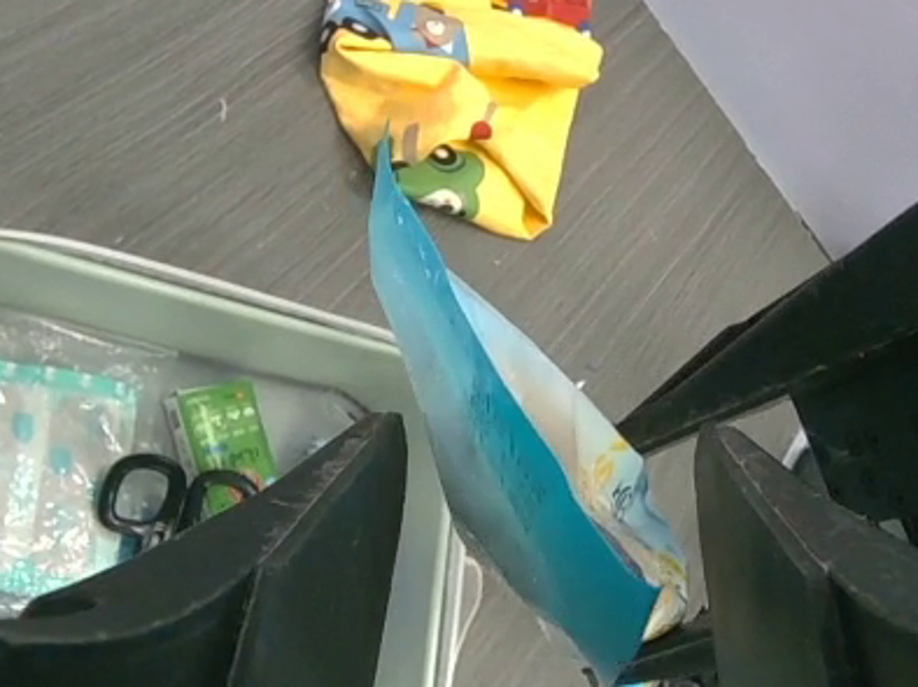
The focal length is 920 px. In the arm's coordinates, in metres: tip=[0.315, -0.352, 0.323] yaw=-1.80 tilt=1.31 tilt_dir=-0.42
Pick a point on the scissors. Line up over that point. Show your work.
Scissors: at (182, 501)
Spot straight below the gripper: (541, 435)
Gap right in the image: about 0.007 m (measured in the arm's xy plane; from this camera angle, the point appears left of the landing spot)
Gap up in the image: about 0.029 m (measured in the arm's xy plane; from this camera angle, the point appears below the landing spot)
Image right, in the arm's axes = (cos(yaw), sin(yaw)) = (cos(-1.80), sin(-1.80)) = (-0.227, -0.974)
Image up, in the arm's axes = (-sin(yaw), cos(yaw)) = (0.974, -0.227)
Move = gap right * image right + gap up * image up = 0.007 * (-0.227, -0.974) + 0.029 * (0.974, -0.227) = (0.027, -0.013) m
Goal = tip + move = (0.315, -0.352) + (0.027, -0.013) = (0.342, -0.365) m
Length of the move = sqrt(0.027^2 + (-0.013)^2) = 0.030 m
Lined up before moving (within 0.02 m)? 0.030 >= 0.02, so no
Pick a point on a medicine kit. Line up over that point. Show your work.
Medicine kit: at (43, 406)
Spot straight below the gripper: (541, 435)
Gap right in the image: about -0.049 m
Gap up in the image: about 0.061 m
Image right, in the arm's axes = (cos(yaw), sin(yaw)) = (cos(-1.80), sin(-1.80)) = (-0.227, -0.974)
Image up, in the arm's axes = (-sin(yaw), cos(yaw)) = (0.974, -0.227)
Move = gap right * image right + gap up * image up = -0.049 * (-0.227, -0.974) + 0.061 * (0.974, -0.227) = (0.071, 0.034) m
Goal = tip + move = (0.315, -0.352) + (0.071, 0.034) = (0.386, -0.318) m
Length of the move = sqrt(0.071^2 + 0.034^2) = 0.079 m
Lined up before moving (within 0.02 m)? 0.079 >= 0.02, so no
